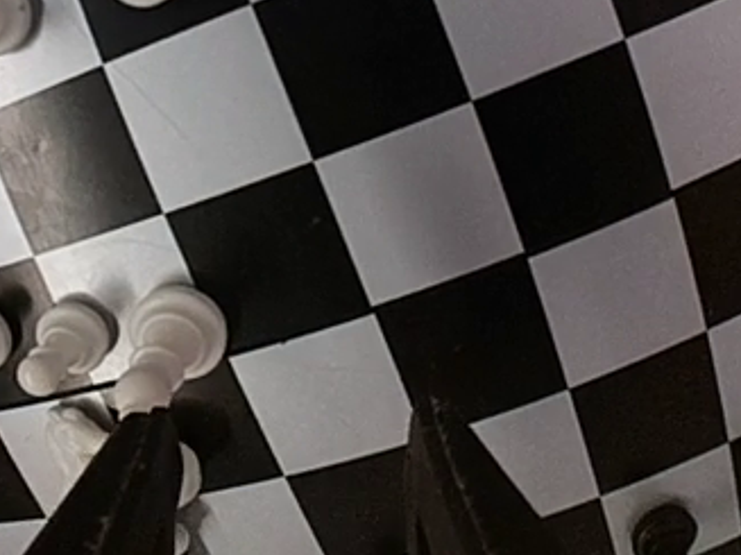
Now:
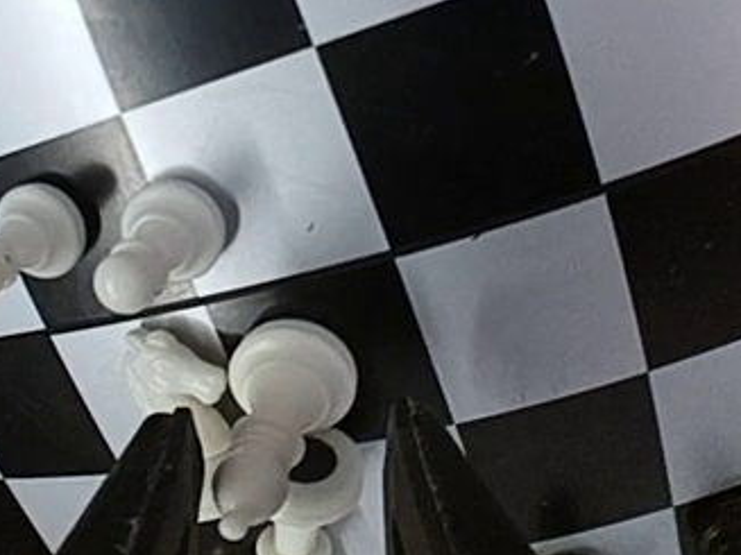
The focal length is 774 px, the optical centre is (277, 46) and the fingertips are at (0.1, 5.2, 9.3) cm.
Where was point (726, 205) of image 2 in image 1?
[469, 319]
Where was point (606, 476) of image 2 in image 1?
[405, 517]
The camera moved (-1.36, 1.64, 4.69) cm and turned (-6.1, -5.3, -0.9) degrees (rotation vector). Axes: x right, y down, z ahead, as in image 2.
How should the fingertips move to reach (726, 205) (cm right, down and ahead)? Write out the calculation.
Same point in image 1: (469, 319)
Lens distortion: too large to triangulate
Depth ≈ 9.6 cm
Right of the camera ≈ 6.4 cm
Down from the camera ≈ 2.2 cm
Offset = (right, down, depth) − fingertips = (6.4, 2.2, 9.6) − (0.1, 5.2, 9.3) = (6.3, -3.0, 0.3) cm
Is that point where the fingertips would close? no
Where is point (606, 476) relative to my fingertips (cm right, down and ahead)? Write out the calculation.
Same point in image 1: (405, 517)
Lens distortion: too large to triangulate
Depth ≈ 10.7 cm
Right of the camera ≈ 5.5 cm
Down from the camera ≈ 7.1 cm
Offset = (right, down, depth) − fingertips = (5.5, 7.1, 10.7) − (0.1, 5.2, 9.3) = (5.4, 1.9, 1.4) cm
Is that point where the fingertips would close? no
